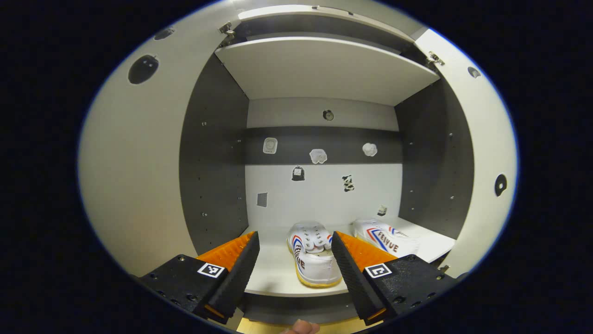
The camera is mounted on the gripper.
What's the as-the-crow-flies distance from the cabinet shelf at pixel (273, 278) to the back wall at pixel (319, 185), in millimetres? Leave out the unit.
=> 280
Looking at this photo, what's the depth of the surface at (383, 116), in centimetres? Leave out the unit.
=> 38.5
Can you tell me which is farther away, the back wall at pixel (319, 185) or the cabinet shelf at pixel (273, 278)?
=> back wall
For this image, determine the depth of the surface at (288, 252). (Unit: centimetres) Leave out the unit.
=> 26.0
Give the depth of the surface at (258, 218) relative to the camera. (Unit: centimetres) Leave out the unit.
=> 38.9
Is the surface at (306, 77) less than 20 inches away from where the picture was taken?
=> yes
